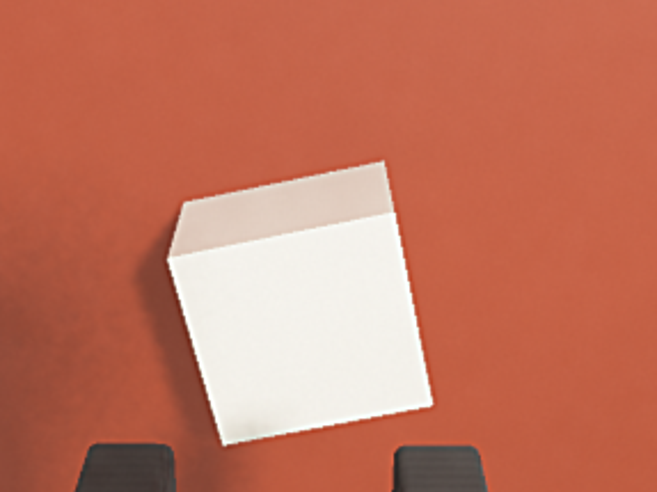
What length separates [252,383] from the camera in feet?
0.544

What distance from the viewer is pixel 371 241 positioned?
15.7 cm

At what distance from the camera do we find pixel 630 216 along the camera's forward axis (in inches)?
7.13

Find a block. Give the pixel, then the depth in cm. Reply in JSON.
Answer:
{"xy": [301, 303], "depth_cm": 16.1}

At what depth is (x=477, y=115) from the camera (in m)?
0.174

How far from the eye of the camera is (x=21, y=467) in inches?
7.79

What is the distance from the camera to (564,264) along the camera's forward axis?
0.604ft
